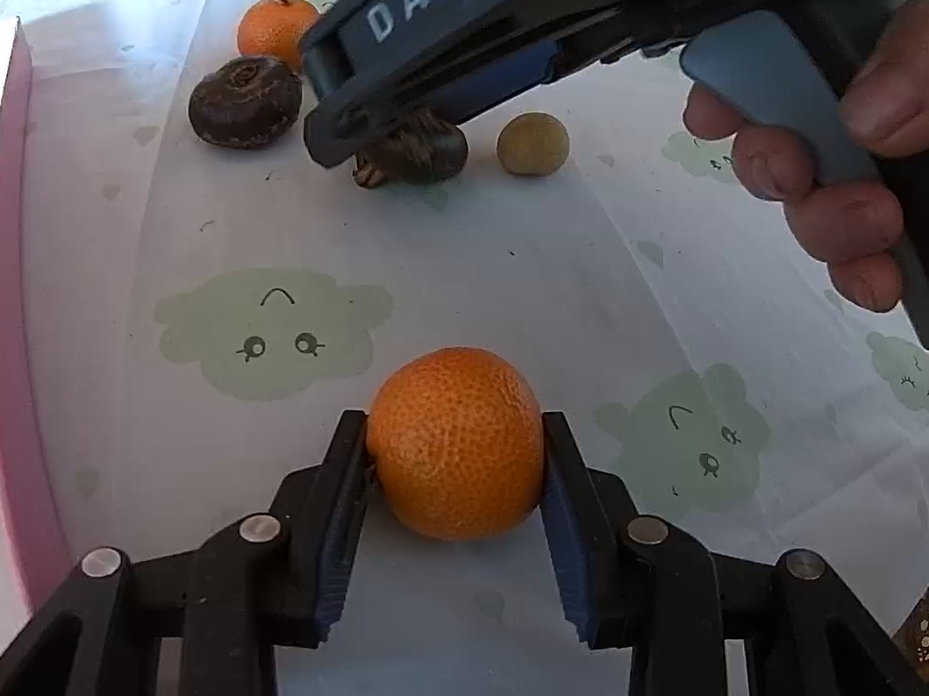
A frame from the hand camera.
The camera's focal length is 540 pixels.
> Judging by the image, how wide do you think the orange at 456,418 is? Give it in mm. Roughly is fine.
34
> Say the depth of the dark brown round fruit at 246,102. Give it in mm. Roughly is fine.
173
